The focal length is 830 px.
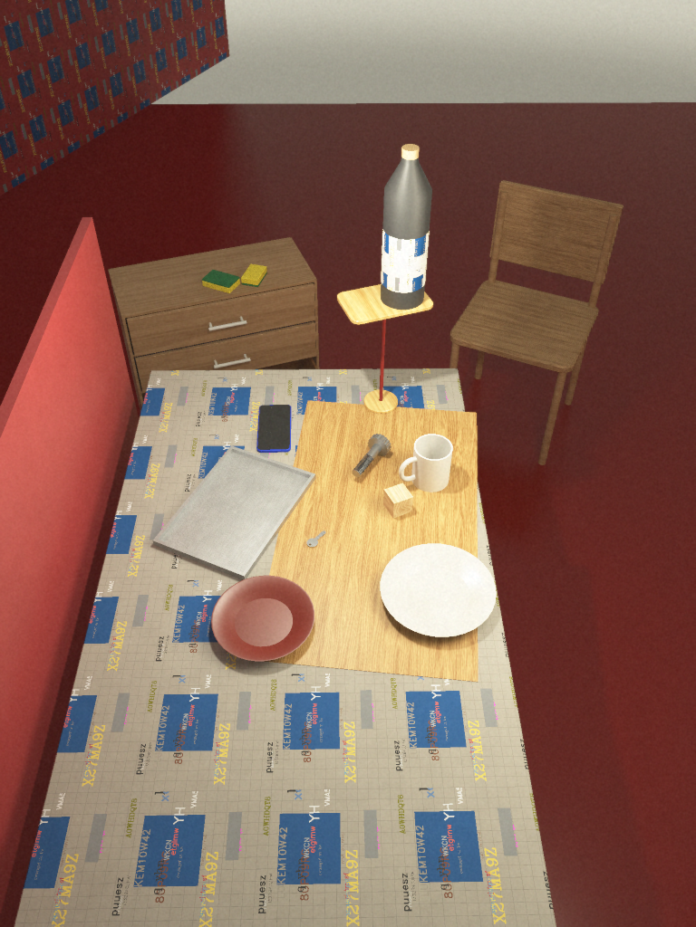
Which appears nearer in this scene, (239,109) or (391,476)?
(391,476)

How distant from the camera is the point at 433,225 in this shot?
4.357 m

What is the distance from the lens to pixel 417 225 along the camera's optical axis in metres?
1.532

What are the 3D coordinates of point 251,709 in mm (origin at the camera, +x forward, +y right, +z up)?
(1335, -155, -395)

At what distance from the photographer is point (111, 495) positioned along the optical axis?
1.817 m

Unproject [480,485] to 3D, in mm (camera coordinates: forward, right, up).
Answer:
(3008, 480, -80)

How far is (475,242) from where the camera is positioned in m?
4.239

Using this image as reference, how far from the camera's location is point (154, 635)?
1434mm

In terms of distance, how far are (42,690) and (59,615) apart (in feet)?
0.461

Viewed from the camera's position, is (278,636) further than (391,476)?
No

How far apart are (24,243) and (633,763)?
3665 mm

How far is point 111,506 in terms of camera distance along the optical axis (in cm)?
181.6

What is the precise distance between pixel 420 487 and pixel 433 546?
6.55 inches

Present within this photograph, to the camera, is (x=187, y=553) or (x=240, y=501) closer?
(x=187, y=553)

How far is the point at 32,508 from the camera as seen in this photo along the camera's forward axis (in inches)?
53.03

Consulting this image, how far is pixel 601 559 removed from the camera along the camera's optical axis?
9.070 feet

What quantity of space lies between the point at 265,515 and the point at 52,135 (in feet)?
13.282

